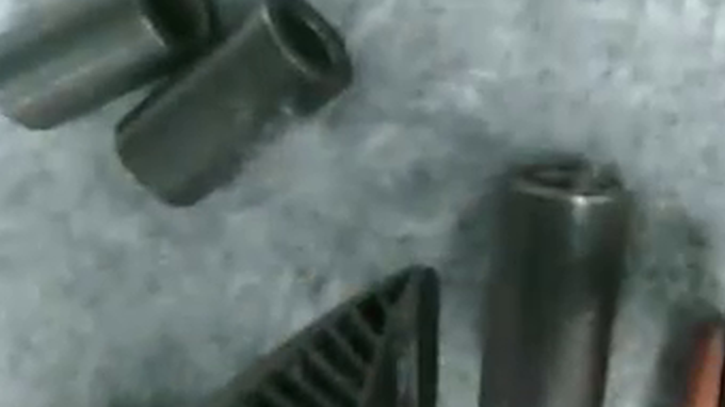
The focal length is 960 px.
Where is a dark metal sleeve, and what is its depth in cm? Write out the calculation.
Position in the image: (105, 43)
Edge pixels: (74, 0), (125, 92)
Size in the image = √((125 - 74)² + (92 - 0)²) = 105 px
Real size ≈ 1.7 cm
Depth = focal length · real size / size in the image = 960 · 1.7 / 105 = 15.5 cm
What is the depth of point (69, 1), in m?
0.165
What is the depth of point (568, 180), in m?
0.138
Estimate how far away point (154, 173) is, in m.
0.155
